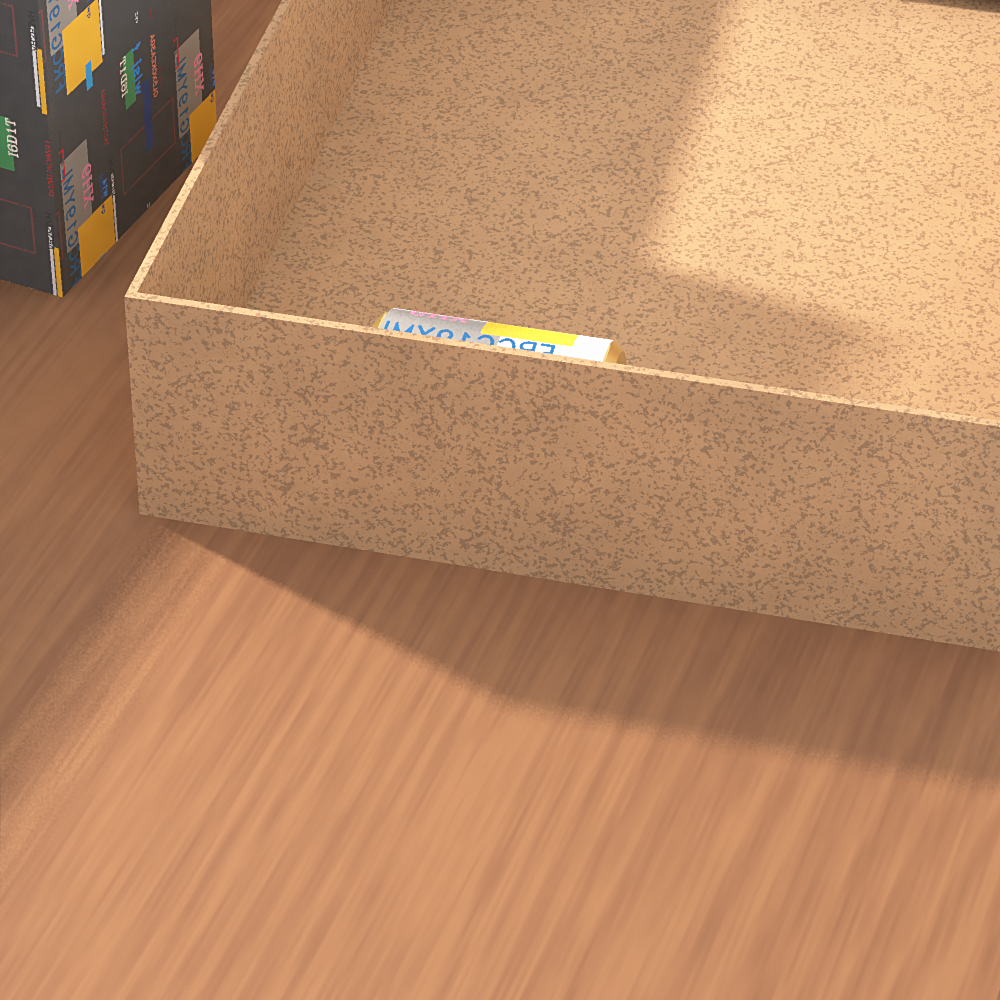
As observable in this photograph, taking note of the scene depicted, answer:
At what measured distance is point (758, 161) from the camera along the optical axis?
5.484ft

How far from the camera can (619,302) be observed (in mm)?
1576

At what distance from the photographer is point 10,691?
1.36 metres

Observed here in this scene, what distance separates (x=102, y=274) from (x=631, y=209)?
0.875ft

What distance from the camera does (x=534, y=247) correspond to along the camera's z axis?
1610 mm

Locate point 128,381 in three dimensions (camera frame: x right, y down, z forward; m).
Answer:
(-0.174, -0.056, 1.526)

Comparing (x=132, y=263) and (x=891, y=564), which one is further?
(x=132, y=263)

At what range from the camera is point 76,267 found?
157.9 cm

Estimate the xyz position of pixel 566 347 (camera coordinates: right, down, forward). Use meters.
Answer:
(0.029, -0.067, 1.425)

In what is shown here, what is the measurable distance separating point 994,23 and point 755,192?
0.22 m

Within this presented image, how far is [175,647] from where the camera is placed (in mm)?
1385

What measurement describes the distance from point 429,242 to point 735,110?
20.1cm

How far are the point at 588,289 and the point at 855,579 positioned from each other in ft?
0.87

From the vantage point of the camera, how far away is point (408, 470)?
140.1cm

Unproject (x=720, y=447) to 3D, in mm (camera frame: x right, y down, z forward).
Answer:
(92, -22, 1356)

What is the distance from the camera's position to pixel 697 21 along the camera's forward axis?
5.826ft

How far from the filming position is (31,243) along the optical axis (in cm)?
156.2

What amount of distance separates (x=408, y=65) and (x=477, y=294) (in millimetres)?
209

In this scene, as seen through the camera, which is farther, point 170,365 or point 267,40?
point 267,40

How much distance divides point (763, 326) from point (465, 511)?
0.744 feet
